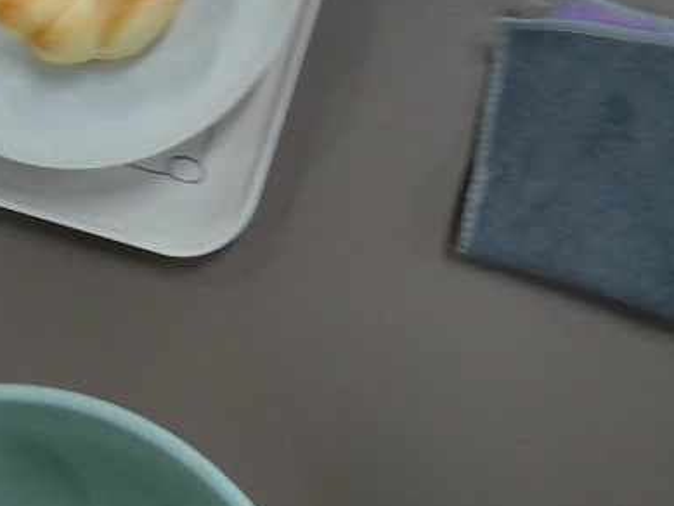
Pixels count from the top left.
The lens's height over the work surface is 37 centimeters.
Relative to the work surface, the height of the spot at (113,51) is 2 centimeters.
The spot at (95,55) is 2 centimeters above the work surface.
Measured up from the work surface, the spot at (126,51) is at 2 centimeters.
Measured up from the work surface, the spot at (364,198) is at 0 centimeters.
